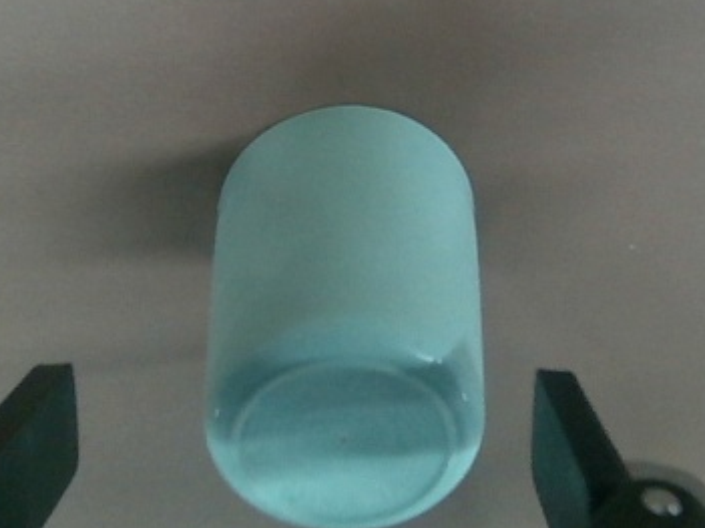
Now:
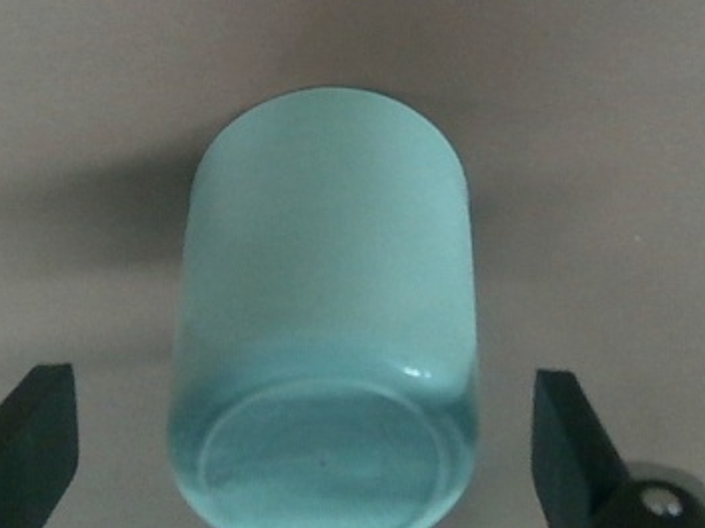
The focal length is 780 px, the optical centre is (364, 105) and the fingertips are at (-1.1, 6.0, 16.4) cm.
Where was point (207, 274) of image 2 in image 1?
[236, 271]
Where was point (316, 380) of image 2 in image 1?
[337, 365]
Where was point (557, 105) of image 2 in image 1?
[555, 120]
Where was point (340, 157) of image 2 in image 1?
[357, 169]
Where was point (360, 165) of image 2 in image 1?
[376, 176]
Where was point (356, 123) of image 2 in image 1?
[372, 138]
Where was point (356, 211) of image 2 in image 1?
[372, 217]
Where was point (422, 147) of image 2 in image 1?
[432, 160]
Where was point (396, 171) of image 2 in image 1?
[408, 181]
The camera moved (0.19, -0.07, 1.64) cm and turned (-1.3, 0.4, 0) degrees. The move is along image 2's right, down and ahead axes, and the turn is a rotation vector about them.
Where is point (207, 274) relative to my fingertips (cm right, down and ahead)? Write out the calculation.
In image 1: (236, 271)
Lens distortion: small
Without the rotation = (236, 271) rotated by (1.3, -0.4, 0) degrees = (231, 253)
Parallax in x = 231 − 207 = 24 px
Pixels from centre = 231 − 364 = -133 px
Depth = (focal length × move right − pixels from centre × move ahead) ÷ parallax = (780 × 0.19 − (-133) × 1.64) ÷ 24 = (148.2 − (-218.12)) ÷ 24 = 366.32 ÷ 24 = 15.3 cm
Right of the camera = (x − centre x) × depth ÷ focal length = (207 − 364) × 15.3 ÷ 780 = -3.1 cm
Down from the camera = (y − centre y) × depth ÷ focal length = (274 − 105) × 15.3 ÷ 780 = 3.3 cm
From the fingertips = (right, down, depth) − fingertips = (-3.1, 3.3, 15.3) − (-1.1, 6.0, 16.4) = (-2.0, -2.7, -1.1) cm
Is that point where the fingertips would close? no
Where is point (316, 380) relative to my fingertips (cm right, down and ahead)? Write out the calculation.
In image 1: (337, 365)
Lens distortion: small
Without the rotation = (337, 365) rotated by (1.3, -0.4, 0) degrees = (332, 346)
Parallax in y = 346 − 380 = -34 px
Pixels from centre = 346 − 105 = 241 px
Depth = (focal length × move down − pixels from centre × move ahead) ÷ parallax = (780 × (-0.07) − 241 × 1.64) ÷ (-34) = (-54.6 − 395.24) ÷ (-34) = -449.84 ÷ (-34) = 13.2 cm
Right of the camera = (x − centre x) × depth ÷ focal length = (316 − 364) × 13.2 ÷ 780 = -0.8 cm
Down from the camera = (y − centre y) × depth ÷ focal length = (380 − 105) × 13.2 ÷ 780 = 4.7 cm
From the fingertips = (right, down, depth) − fingertips = (-0.8, 4.7, 13.2) − (-1.1, 6.0, 16.4) = (0.3, -1.3, -3.2) cm
Is that point where the fingertips would close? maybe
